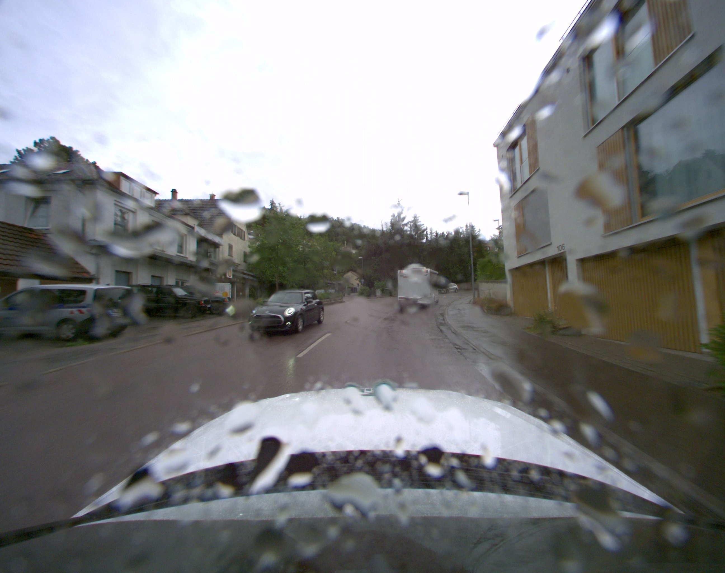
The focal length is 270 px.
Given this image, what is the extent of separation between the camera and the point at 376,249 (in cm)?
5954

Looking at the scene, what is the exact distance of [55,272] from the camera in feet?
39.3

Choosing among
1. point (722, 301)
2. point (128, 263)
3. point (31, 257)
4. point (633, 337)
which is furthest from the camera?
point (128, 263)

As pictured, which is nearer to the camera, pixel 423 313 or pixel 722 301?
pixel 722 301

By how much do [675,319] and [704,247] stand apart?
1505 millimetres

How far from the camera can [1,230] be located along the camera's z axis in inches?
464

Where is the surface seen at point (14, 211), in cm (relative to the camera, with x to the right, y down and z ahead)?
(-1740, -358, 1338)

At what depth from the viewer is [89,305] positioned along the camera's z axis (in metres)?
8.65

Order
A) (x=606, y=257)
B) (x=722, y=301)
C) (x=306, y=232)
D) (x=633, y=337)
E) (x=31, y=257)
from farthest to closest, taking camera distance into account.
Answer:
(x=306, y=232), (x=31, y=257), (x=606, y=257), (x=633, y=337), (x=722, y=301)

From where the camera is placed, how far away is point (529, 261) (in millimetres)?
11310

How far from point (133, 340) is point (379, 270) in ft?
103

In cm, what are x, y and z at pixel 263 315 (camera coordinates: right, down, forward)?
(-324, 94, 845)

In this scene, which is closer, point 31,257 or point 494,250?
point 31,257

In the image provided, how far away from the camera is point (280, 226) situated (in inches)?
656

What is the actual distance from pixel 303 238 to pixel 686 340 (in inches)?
744

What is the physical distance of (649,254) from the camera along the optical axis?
240 inches

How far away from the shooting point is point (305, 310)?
31.1 ft

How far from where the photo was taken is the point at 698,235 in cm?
518

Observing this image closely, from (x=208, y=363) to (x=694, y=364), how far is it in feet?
29.2

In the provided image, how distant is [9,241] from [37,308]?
7.18 meters

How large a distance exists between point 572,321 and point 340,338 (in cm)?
681

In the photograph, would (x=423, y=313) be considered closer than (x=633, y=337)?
No

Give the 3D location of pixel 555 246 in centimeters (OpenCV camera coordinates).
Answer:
(645, -131, 932)
